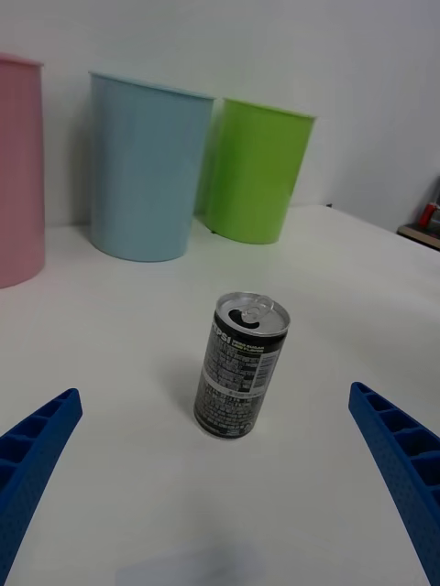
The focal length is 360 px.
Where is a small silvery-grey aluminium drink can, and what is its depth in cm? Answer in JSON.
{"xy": [245, 342], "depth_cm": 23.3}
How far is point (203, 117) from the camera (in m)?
0.452
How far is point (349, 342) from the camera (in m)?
0.426
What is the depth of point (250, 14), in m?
0.589
